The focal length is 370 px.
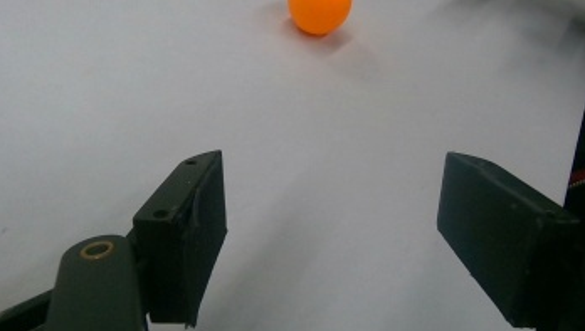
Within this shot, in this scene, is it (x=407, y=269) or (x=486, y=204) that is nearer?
(x=486, y=204)

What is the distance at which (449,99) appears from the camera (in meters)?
0.232

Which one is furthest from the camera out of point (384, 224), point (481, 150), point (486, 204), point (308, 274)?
point (481, 150)

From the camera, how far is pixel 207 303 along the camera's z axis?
0.132 metres

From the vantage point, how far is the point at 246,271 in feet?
0.465

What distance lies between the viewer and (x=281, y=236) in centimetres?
15.4

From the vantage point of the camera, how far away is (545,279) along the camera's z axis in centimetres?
7.1

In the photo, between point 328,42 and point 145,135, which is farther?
point 328,42

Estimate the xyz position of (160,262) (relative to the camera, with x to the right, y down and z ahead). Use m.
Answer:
(-0.025, 0.019, 0.070)

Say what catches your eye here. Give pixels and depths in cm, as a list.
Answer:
- ball (320, 2): 21.6 cm

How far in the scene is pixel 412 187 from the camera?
183 mm

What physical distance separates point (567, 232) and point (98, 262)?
0.087 m

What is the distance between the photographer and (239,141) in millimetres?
178

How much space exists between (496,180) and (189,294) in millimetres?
72

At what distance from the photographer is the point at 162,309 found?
72 millimetres

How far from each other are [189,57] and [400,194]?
0.136 m

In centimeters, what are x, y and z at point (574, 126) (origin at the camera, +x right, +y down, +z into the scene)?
(18.9, -2.6, 24.2)
